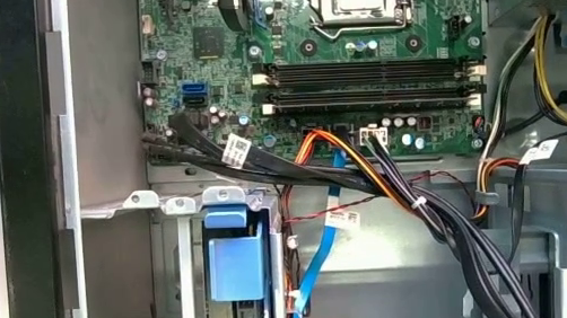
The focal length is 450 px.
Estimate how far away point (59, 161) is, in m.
0.172
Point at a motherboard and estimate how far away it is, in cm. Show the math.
Pixel: (291, 21)
Opposite edges: (141, 33), (481, 33)
Size in pixels = 481 - 141 = 340 px
True size ≈ 24.1 cm
Distance from the camera = focal length × true size / size in pixels = 450 × 24.1 / 340 = 31.9 cm
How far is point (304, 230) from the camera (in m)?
0.335
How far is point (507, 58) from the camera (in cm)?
32.7
